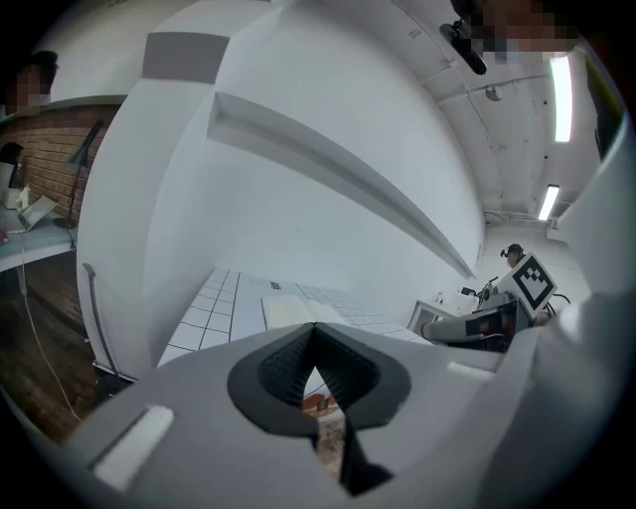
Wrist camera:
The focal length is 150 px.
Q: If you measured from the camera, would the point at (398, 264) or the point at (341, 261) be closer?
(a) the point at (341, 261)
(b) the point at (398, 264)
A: a
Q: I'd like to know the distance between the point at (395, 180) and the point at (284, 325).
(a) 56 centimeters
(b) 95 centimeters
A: b
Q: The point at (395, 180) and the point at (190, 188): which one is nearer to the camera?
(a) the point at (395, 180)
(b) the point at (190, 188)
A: b
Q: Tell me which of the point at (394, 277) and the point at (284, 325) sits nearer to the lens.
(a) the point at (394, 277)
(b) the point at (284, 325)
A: b
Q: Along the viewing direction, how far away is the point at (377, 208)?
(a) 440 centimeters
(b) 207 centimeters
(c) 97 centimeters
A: c
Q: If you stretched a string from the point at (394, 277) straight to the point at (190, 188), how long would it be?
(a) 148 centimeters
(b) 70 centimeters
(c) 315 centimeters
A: a
